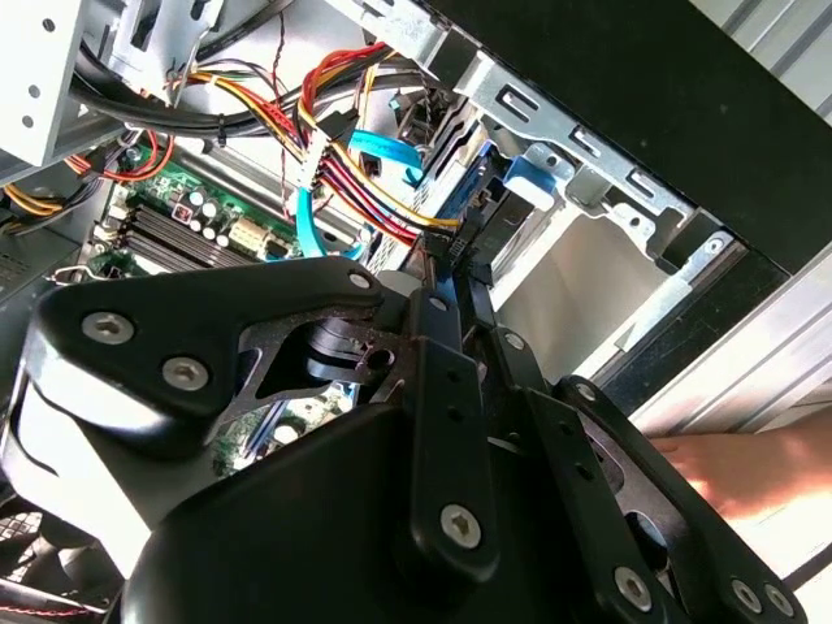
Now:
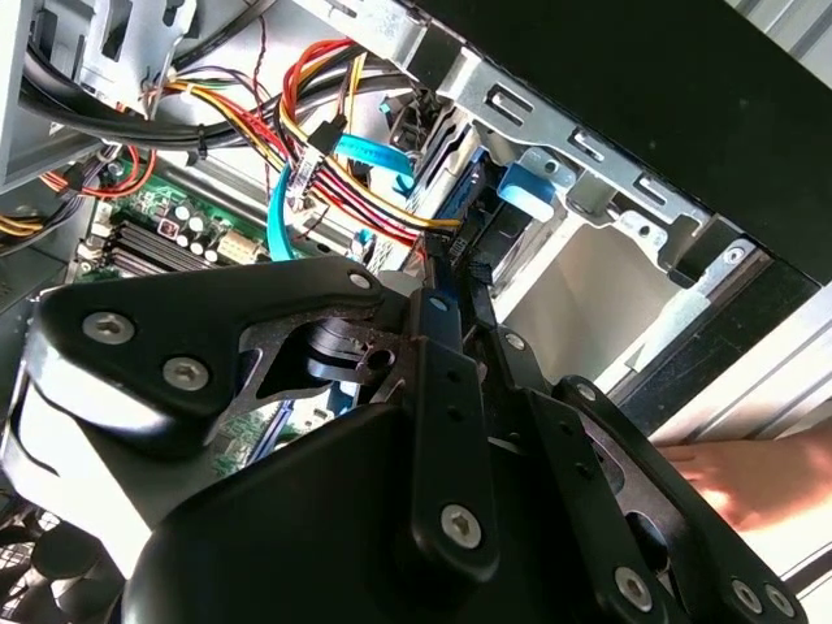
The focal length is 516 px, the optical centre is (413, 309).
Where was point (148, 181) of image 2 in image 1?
[165, 167]
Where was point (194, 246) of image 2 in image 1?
[206, 231]
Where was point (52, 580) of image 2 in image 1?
[60, 549]
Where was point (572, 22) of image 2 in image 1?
[576, 32]
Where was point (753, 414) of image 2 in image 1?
[734, 408]
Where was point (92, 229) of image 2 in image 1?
[109, 211]
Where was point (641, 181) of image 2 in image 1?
[633, 175]
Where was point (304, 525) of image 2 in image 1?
on the gripper
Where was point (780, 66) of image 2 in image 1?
[756, 77]
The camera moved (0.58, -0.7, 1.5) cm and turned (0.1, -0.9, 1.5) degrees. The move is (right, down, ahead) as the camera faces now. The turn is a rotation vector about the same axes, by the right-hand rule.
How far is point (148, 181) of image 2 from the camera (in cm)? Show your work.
Match in image 1: (165, 167)
Lens distortion: small
Corrected for the turn = (165, 167) rotated by (-0.1, 0.9, -1.5) degrees = (171, 175)
Parallax in x = 171 − 148 = 23 px
Pixels from centre = 171 − 413 = -242 px
Depth = (focal length × move right − pixels from centre × move ahead) / parallax = (516 × 0.58 − (-242) × 1.5) / 23 = (299.28 − (-363)) / 23 = 662.28 / 23 = 28.8 cm
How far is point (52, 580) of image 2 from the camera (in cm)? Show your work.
Match in image 1: (60, 549)
Lens distortion: small
Corrected for the turn = (60, 549) rotated by (-0.1, 0.9, -1.5) degrees = (78, 557)
Parallax in x = 78 − 52 = 26 px
Pixels from centre = 78 − 413 = -335 px
Depth = (focal length × move right − pixels from centre × move ahead) / parallax = (516 × 0.58 − (-335) × 1.5) / 26 = (299.28 − (-502.5)) / 26 = 801.78 / 26 = 30.8 cm
